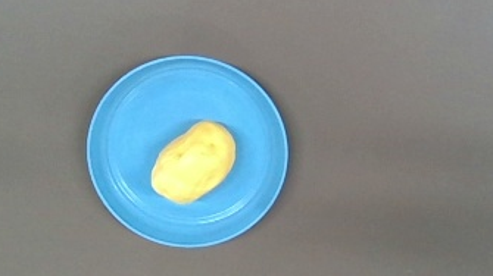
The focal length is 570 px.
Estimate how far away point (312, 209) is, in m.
0.604
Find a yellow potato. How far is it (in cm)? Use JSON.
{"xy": [197, 159], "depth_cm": 54.4}
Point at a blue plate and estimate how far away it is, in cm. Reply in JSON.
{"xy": [165, 96], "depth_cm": 57.1}
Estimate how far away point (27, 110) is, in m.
0.577
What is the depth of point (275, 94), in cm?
57.7
